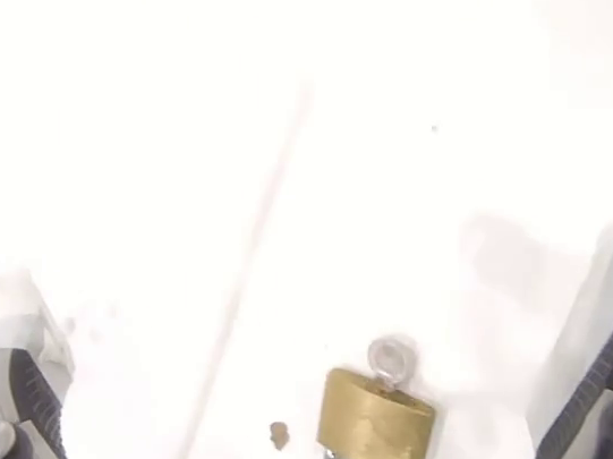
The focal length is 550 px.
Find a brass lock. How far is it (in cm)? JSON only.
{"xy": [369, 423], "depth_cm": 21.0}
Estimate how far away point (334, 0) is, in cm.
20.7
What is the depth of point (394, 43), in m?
0.196
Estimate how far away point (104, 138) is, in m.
0.290
